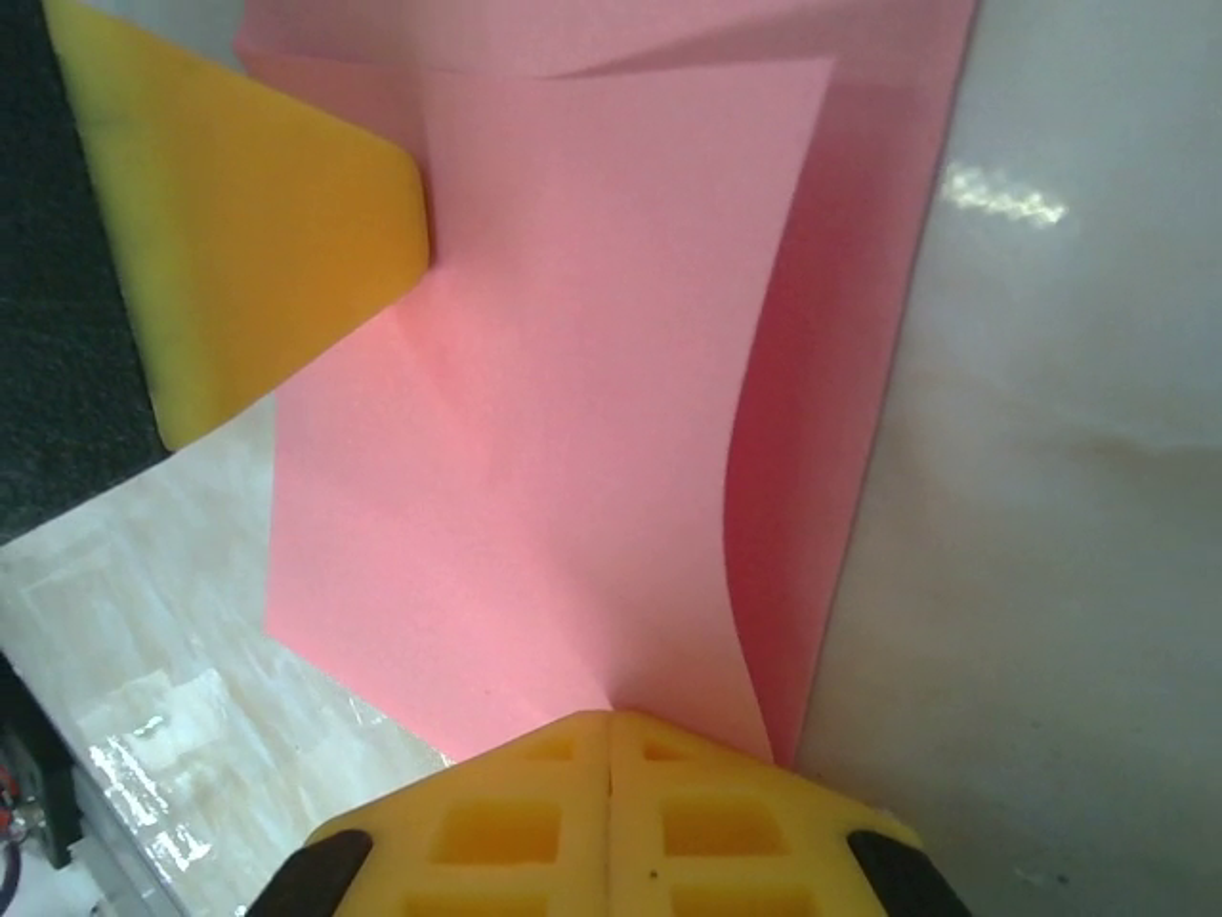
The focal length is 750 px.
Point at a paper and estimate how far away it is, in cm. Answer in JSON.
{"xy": [510, 520], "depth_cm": 9.3}
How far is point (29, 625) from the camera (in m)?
0.260
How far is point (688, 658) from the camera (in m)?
0.081
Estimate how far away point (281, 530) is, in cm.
12.9
